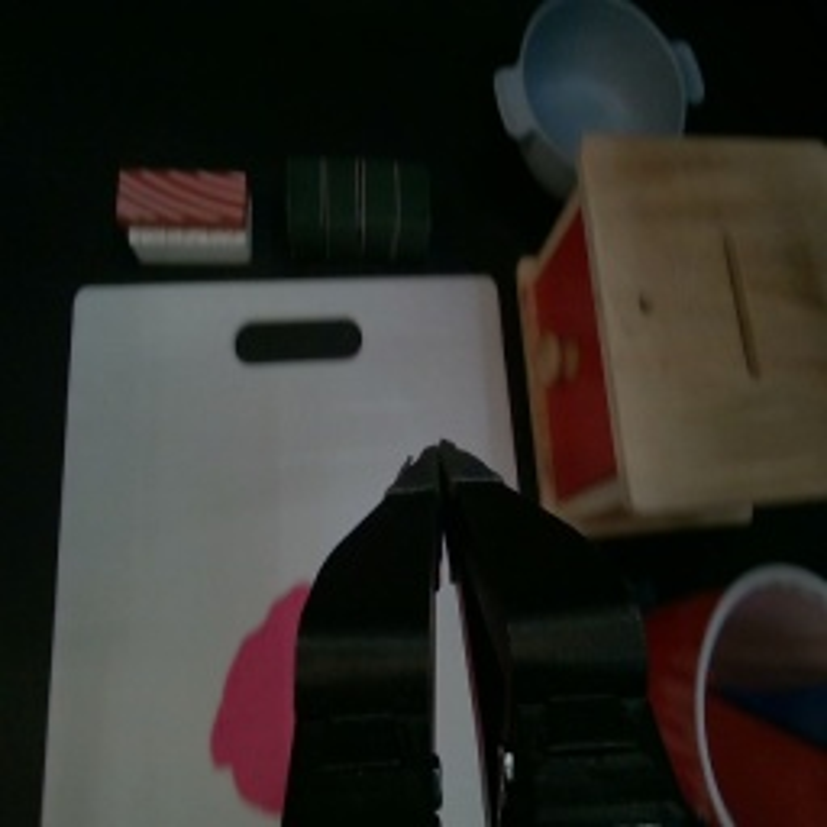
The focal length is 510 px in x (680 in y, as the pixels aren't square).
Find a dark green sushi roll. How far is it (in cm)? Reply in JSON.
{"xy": [356, 205], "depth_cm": 35.0}
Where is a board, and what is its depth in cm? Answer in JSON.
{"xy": [195, 457], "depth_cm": 32.2}
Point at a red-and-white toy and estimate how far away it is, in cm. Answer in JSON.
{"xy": [185, 205], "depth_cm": 33.3}
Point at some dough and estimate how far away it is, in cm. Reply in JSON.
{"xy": [279, 696], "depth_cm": 29.8}
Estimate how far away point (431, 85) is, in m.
0.421
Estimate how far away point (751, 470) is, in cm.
25.5
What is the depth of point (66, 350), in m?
0.325
